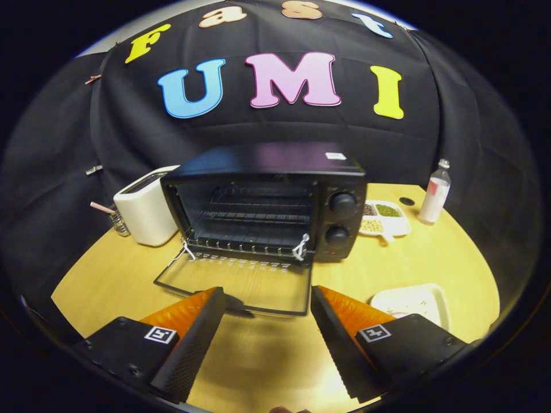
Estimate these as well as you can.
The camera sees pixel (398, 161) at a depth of 0.733 m.
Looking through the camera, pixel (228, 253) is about 0.361 m away.
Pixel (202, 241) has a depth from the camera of 0.336 m.
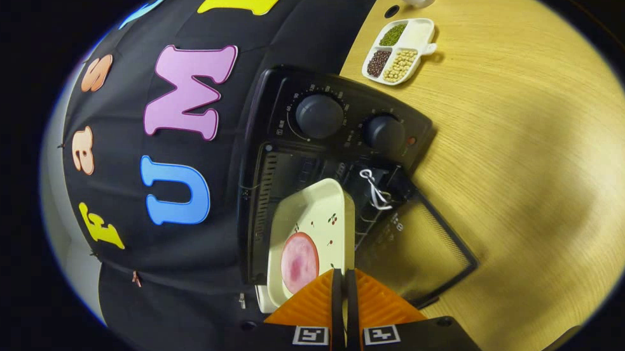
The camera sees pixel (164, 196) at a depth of 0.688 m.
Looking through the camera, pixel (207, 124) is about 0.617 m away.
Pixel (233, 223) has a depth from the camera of 0.812 m.
